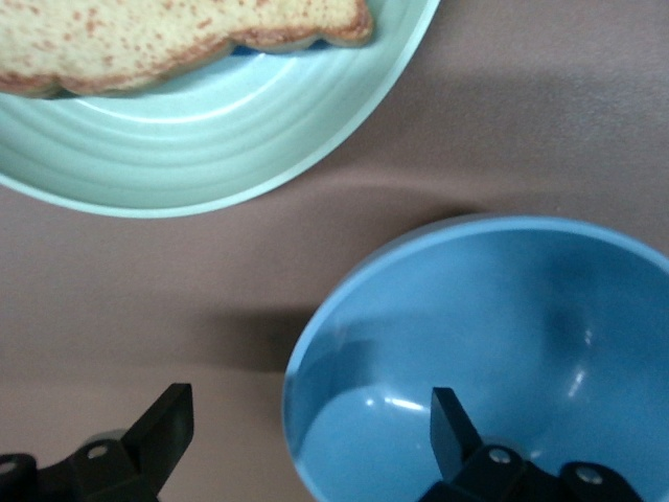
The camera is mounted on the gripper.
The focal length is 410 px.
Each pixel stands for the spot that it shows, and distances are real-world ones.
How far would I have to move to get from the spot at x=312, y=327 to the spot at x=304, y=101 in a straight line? 7.6 cm
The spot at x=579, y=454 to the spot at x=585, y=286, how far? 6.8 cm
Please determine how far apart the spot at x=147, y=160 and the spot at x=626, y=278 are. 16.8 cm
